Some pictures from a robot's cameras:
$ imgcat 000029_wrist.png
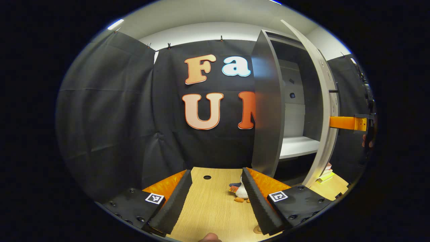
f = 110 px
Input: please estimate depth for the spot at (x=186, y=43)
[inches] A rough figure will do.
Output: 31 inches.
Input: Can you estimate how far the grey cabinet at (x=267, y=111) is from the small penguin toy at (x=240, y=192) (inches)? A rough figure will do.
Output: 19 inches.
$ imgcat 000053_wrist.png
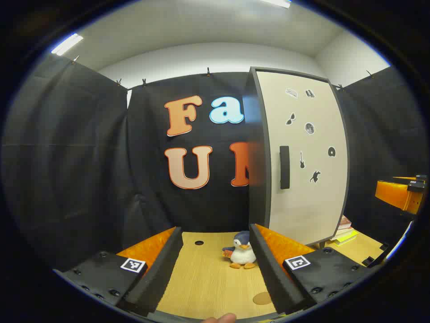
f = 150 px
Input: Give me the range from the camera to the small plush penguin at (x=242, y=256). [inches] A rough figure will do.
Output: 20 inches.
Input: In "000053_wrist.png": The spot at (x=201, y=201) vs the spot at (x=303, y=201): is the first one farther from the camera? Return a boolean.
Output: True
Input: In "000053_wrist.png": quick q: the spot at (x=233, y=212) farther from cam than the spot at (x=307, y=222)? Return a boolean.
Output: True
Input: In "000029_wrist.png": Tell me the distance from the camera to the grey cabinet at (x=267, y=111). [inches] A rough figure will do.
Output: 17 inches.
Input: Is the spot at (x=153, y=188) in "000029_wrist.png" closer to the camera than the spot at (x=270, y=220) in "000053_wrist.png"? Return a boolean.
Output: True
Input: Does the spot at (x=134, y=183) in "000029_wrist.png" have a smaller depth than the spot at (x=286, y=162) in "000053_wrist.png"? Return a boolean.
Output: False
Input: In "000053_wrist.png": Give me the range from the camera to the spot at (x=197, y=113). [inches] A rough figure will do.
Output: 37 inches.
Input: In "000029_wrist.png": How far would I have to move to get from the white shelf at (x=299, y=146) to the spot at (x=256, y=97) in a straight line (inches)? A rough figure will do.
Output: 16 inches.
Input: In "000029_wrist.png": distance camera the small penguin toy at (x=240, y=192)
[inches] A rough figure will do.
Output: 17 inches.
